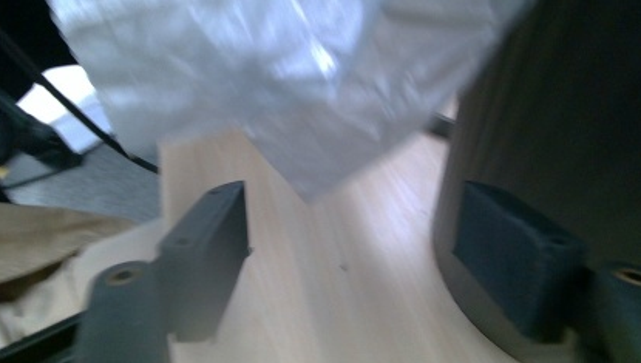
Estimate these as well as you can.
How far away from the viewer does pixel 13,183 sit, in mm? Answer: The camera is 1244 mm from pixel 13,183.
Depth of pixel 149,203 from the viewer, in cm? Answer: Maybe 113 cm.
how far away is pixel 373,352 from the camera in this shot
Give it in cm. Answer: Its depth is about 24 cm.
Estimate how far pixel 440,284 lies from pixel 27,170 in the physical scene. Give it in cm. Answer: Straight line: 157 cm.
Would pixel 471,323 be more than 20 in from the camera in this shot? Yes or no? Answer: no
